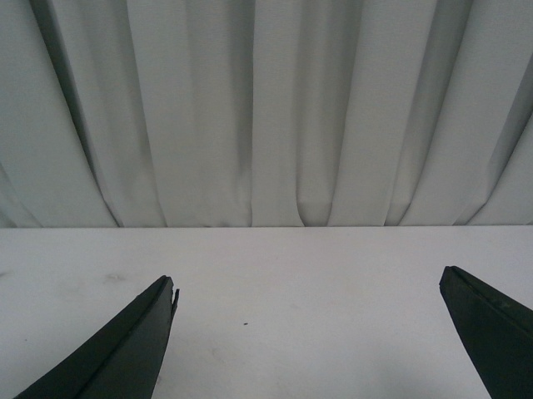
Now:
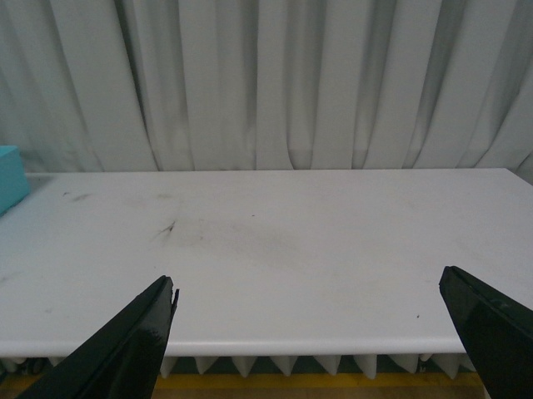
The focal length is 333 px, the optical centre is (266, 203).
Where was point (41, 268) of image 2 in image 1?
[41, 267]
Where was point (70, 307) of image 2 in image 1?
[70, 307]
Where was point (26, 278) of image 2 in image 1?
[26, 278]
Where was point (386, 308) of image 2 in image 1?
[386, 309]
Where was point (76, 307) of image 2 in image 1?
[76, 307]
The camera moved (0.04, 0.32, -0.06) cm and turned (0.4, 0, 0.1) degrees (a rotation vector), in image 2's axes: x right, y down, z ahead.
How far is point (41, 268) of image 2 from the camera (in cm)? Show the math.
In image 1: (41, 267)
Lens distortion: small
Without the rotation = (41, 267) rotated by (-0.4, 0, -0.1) degrees = (41, 270)
Shift in y = 270 - 268 = 2 px, too small to triangulate
Estimated depth ~ 49.1 cm
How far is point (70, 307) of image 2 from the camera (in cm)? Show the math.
In image 1: (70, 307)
Lens distortion: small
Without the rotation = (70, 307) rotated by (-0.4, 0, -0.1) degrees = (70, 310)
Shift in y = 310 - 307 = 3 px, too small to triangulate
Estimated depth ~ 42.7 cm
